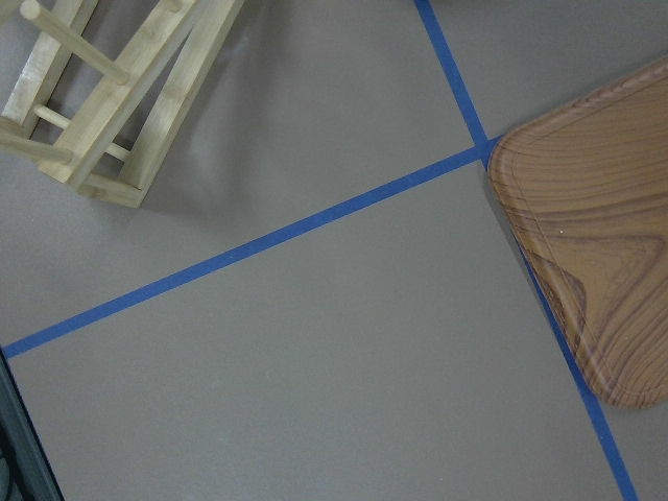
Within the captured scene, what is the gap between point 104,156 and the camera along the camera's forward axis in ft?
1.21

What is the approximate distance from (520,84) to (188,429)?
35.4cm

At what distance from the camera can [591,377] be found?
0.34 meters

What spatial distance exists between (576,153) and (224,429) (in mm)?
323

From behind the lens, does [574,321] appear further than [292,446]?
No

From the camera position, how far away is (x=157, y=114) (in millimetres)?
351

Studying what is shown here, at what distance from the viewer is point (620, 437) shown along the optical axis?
1.139 feet

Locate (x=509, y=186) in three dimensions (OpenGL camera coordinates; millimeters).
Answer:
(122, 47, -339)

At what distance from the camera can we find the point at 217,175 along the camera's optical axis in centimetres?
36.4

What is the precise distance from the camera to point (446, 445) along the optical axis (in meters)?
0.35

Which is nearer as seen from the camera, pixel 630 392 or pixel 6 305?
pixel 630 392

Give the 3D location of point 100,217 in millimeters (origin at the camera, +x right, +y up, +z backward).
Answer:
(-178, 27, -370)

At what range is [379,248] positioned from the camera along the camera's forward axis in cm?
35.7

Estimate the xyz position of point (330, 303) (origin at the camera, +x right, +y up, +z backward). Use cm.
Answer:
(-0.3, -3.7, -36.0)

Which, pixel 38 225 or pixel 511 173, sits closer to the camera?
pixel 511 173

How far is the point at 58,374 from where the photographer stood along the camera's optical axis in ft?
1.22

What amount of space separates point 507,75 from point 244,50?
194 mm

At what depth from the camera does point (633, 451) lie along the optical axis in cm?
34.7

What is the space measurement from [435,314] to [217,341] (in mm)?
164

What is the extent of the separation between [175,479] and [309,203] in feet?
0.76

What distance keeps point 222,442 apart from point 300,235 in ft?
0.55
